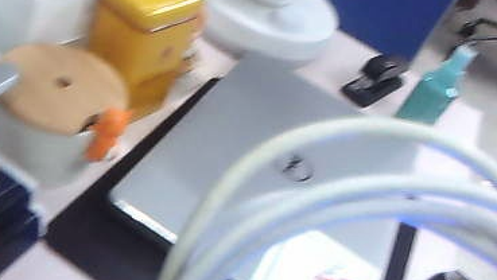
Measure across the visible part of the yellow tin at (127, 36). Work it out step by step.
Real size ≈ 9.8 cm
Opposite edges: (89, 24), (187, 55)
Size in the image = sqrt((187 - 89)^2 + (55 - 24)^2) = 103 px
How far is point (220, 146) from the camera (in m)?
0.574
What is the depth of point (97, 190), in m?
0.507
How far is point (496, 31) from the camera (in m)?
2.688
